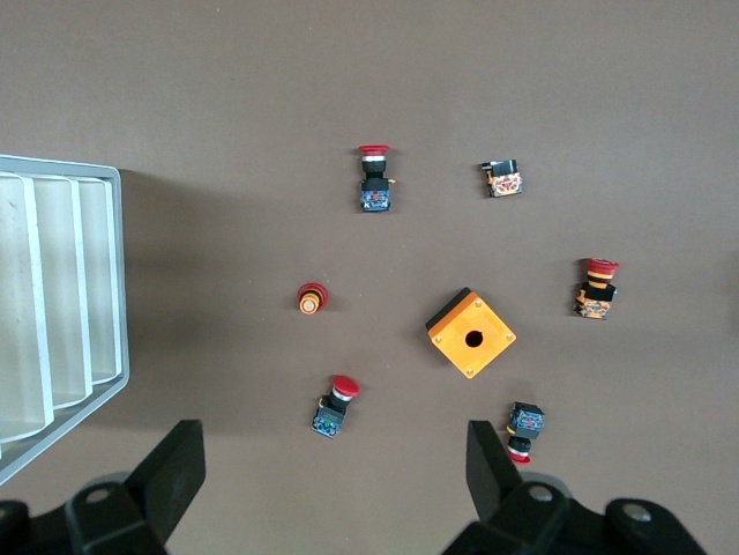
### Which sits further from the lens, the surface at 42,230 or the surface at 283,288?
the surface at 283,288

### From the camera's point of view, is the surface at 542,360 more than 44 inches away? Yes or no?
no

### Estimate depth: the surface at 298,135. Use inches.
21.5 inches

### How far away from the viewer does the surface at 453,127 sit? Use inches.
21.6 inches

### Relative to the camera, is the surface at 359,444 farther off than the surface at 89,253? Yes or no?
yes

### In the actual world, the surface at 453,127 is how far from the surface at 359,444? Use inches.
17.4 inches

